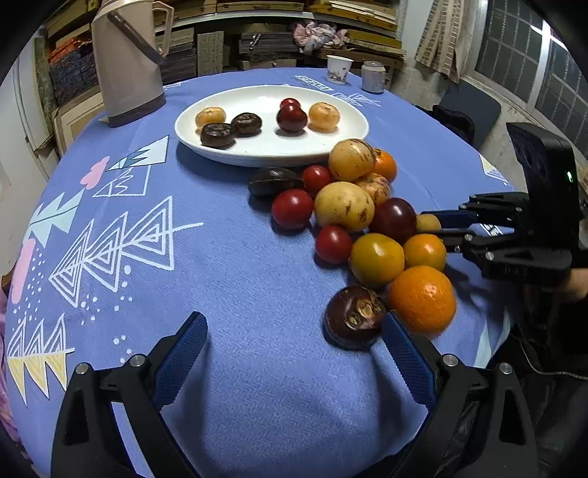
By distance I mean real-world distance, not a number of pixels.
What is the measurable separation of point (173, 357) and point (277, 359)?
66 mm

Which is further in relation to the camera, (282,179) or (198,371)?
(282,179)

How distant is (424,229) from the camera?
17.2cm

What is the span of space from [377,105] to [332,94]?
109mm

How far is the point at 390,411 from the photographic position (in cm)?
10.3

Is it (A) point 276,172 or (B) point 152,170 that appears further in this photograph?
(B) point 152,170

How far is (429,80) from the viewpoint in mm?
1095

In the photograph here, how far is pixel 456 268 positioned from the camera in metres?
0.17

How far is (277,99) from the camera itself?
0.33m

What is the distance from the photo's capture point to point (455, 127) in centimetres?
83.0

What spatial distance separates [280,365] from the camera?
121 millimetres

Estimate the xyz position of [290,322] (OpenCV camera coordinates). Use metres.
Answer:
(-0.003, 0.046, 0.139)

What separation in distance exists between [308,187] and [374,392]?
0.17m

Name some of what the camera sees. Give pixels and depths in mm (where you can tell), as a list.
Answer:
- white paper cup (339, 69): 465 mm
- tall beige thermos jug (127, 63)
- small grey can (373, 76): 442 mm
- oval white plate (265, 151)
- big orange (422, 299): 108 mm
- dark purple-brown round fruit (354, 317): 121 mm

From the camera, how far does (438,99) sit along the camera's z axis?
3.685ft

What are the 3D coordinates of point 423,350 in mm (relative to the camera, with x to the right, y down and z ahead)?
(51, 40, 73)

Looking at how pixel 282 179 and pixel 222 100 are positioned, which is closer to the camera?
pixel 282 179

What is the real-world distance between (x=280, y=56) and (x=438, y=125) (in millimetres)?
1226
